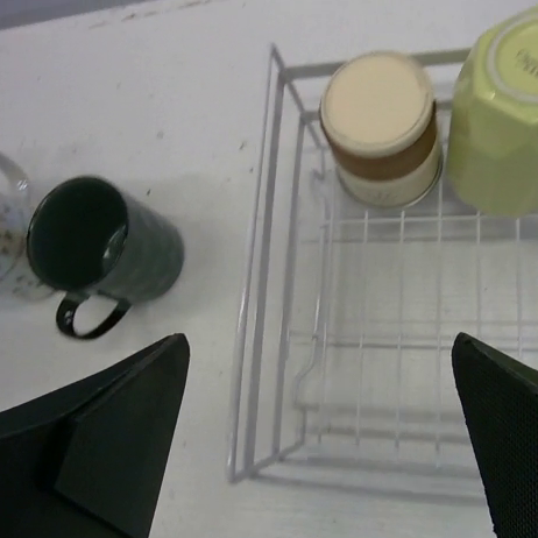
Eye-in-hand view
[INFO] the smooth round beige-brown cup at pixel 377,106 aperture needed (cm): 6.4
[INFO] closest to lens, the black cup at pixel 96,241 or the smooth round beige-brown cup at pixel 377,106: smooth round beige-brown cup
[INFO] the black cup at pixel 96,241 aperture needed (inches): 3.7
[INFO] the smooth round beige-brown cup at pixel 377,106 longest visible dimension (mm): 99
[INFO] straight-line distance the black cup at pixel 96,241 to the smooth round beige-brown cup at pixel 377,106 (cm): 28.1
